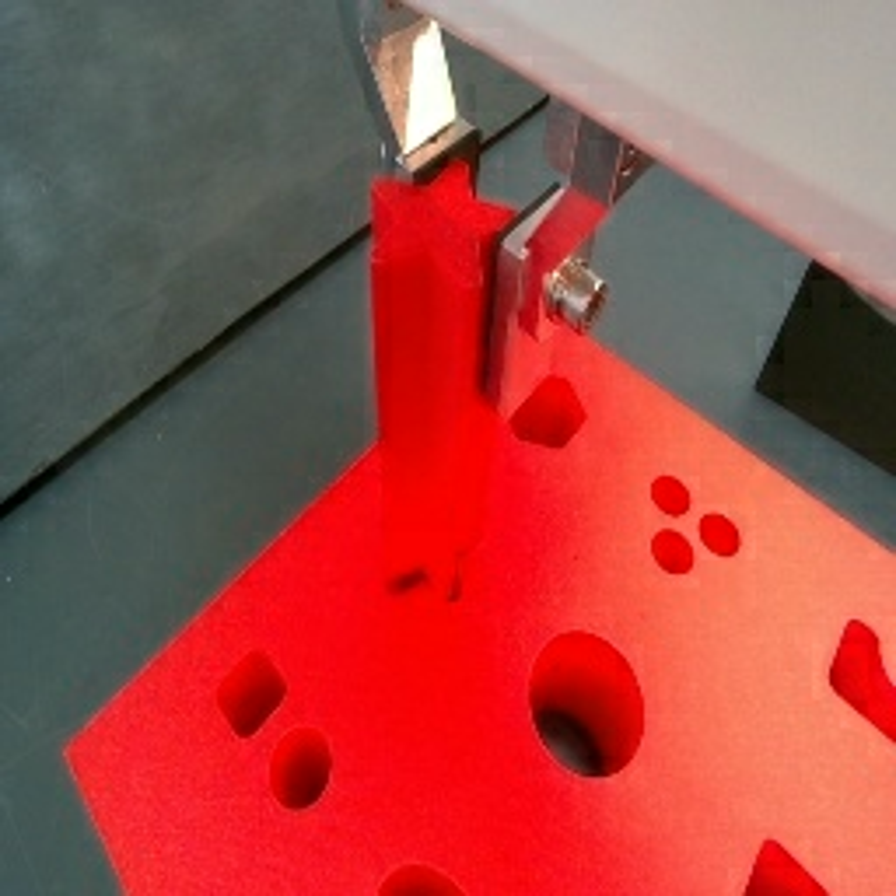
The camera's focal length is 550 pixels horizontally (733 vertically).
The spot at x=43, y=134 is 9 cm above the table.
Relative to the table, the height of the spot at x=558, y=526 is 5 cm.
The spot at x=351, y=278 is 0 cm above the table.
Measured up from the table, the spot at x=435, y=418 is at 12 cm.
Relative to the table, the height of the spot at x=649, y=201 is 0 cm.
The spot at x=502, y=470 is 5 cm above the table.
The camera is 22 cm above the table.
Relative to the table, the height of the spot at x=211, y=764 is 5 cm.
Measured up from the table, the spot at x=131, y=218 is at 5 cm.
